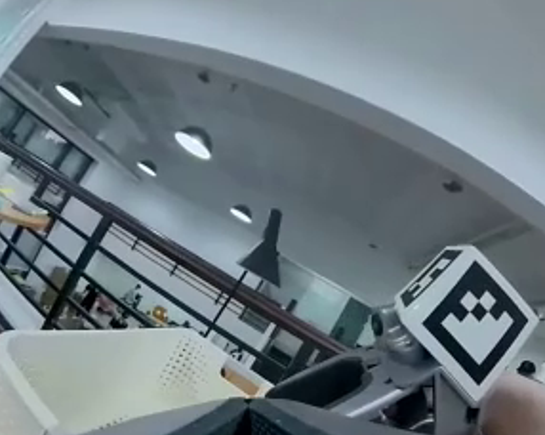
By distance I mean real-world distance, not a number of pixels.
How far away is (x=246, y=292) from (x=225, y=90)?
327.6 cm

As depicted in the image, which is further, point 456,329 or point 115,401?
point 115,401

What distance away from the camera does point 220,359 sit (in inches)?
16.61

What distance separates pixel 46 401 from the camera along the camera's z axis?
7.20 inches

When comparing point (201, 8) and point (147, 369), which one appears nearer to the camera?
point (147, 369)

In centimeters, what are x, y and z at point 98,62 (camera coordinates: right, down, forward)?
(-285.5, -273.6, 413.2)

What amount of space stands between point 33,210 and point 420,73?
2189 millimetres

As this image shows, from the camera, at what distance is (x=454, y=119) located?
1404 millimetres

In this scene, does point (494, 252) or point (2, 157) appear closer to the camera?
point (2, 157)

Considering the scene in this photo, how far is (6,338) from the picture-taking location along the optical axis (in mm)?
135

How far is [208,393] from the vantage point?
0.400 metres

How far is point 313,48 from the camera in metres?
1.607

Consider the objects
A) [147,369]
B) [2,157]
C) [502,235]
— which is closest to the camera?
[147,369]

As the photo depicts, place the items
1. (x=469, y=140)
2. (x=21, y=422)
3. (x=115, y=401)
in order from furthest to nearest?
1. (x=469, y=140)
2. (x=115, y=401)
3. (x=21, y=422)

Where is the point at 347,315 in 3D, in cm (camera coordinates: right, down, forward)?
(175.4, 220.7, 623.2)

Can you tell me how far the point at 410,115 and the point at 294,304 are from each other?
568.9cm

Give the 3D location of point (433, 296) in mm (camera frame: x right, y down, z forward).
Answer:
(89, 41, 144)

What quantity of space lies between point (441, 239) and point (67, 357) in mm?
4933

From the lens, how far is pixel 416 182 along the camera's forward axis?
11.525 feet

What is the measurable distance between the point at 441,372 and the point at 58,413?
1.106ft

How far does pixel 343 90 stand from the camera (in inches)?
58.53

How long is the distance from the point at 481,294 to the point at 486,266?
0.017 meters

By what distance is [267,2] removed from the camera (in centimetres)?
180.5
